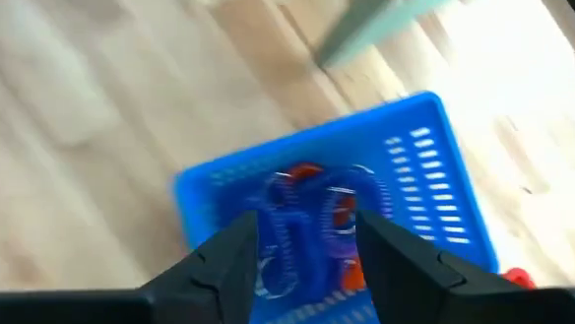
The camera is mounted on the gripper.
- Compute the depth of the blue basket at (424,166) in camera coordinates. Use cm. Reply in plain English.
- Roughly 20.0 centimeters from the viewpoint.
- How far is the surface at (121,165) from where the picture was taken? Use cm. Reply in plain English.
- I'd say 19.4 centimeters.
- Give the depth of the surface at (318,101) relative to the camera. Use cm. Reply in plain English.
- It's roughly 22.6 centimeters from the lens.
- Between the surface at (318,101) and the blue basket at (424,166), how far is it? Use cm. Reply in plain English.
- It comes to 8.3 centimeters.
